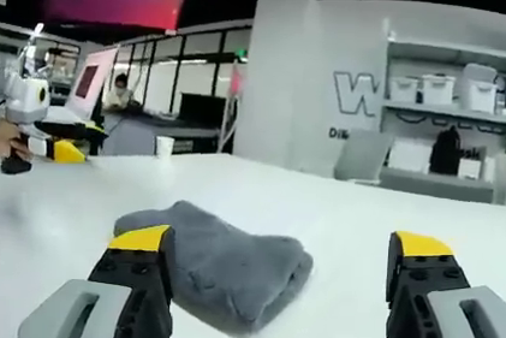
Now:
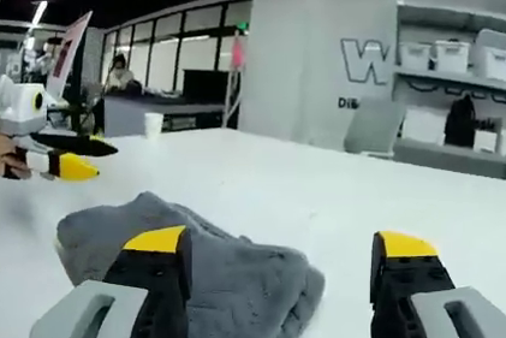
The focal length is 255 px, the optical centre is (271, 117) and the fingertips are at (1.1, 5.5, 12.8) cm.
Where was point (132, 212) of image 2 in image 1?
[175, 215]
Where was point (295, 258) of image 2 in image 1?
[293, 241]
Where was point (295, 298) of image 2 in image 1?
[293, 267]
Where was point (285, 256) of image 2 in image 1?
[286, 241]
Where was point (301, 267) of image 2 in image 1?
[297, 248]
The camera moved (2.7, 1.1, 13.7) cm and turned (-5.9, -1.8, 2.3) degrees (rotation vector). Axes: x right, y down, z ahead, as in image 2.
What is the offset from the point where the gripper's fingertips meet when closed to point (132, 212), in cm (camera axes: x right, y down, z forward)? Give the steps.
In image 1: (175, 215)
Lens distortion: too large to triangulate
Depth by eye ≈ 26.0 cm
Right of the camera ≈ -16.8 cm
Down from the camera ≈ 11.4 cm
From the fingertips = (right, down, depth) − fingertips = (-16.8, 11.4, 26.0) − (1.1, 5.5, 12.8) = (-17.9, 5.9, 13.2) cm
Between the fingers? no
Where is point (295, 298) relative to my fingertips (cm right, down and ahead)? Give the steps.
In image 1: (293, 267)
Lens distortion: too large to triangulate
Depth by eye ≈ 17.8 cm
Right of the camera ≈ 2.0 cm
Down from the camera ≈ 15.6 cm
From the fingertips = (right, down, depth) − fingertips = (2.0, 15.6, 17.8) − (1.1, 5.5, 12.8) = (0.9, 10.1, 5.0) cm
Between the fingers? no
